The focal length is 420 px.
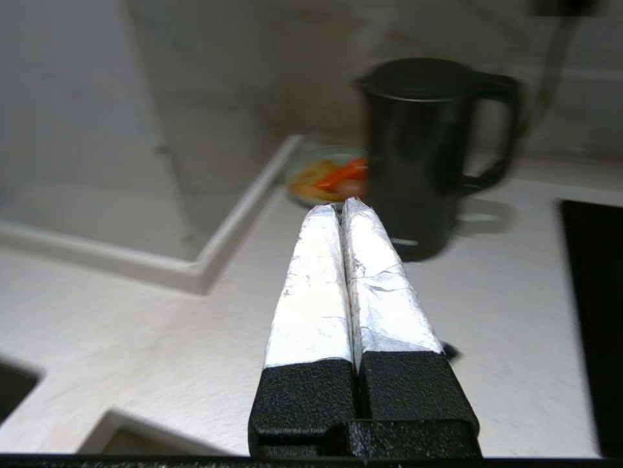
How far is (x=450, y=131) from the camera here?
0.50 meters

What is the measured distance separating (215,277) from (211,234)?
62mm

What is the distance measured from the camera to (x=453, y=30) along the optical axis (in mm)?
670

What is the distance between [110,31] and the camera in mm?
384

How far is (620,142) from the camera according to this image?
692 millimetres

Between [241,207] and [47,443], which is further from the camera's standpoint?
[241,207]

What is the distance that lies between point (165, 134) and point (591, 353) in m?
0.54

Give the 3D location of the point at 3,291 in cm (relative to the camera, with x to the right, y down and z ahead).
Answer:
(-45.1, 8.4, 60.2)

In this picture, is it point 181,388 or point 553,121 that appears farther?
point 553,121

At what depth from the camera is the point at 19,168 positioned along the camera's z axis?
559 mm

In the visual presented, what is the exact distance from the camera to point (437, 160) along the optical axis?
0.52m

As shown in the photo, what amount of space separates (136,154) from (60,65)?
11.2 cm

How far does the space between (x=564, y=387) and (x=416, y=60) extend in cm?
42.0

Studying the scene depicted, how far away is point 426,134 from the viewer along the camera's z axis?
0.50 meters

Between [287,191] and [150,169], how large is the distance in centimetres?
31.7

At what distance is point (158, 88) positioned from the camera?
0.44 meters

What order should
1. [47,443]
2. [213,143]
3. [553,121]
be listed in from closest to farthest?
[47,443], [213,143], [553,121]

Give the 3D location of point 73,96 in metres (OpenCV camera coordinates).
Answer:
(-0.257, -0.148, 0.448)

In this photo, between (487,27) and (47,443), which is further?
(487,27)

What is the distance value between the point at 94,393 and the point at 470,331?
44.7 cm

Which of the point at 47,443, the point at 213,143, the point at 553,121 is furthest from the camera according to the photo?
the point at 553,121

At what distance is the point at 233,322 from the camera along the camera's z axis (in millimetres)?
543

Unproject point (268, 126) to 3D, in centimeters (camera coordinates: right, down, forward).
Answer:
(-7.4, -18.5, 72.9)
